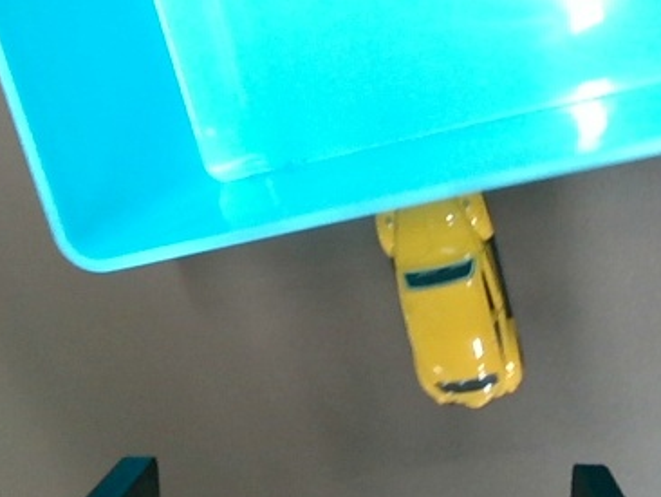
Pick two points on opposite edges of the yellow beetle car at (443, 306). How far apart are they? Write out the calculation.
Physical size ~ 4.4 cm
Edge pixels: (403, 317), (505, 292)
Size in pixels = sqrt((505 - 403)**2 + (317 - 292)**2) = 105 px
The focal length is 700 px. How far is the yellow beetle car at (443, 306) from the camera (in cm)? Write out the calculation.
Distance = focal length * physical size / size in pixels = 700 * 4.4 / 105 = 29.3 cm
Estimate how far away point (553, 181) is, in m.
0.302
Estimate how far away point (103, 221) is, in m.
0.244
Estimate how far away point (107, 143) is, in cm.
25.6
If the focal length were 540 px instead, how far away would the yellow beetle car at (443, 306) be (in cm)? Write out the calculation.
Distance = focal length * physical size / size in pixels = 540 * 4.4 / 105 = 22.6 cm
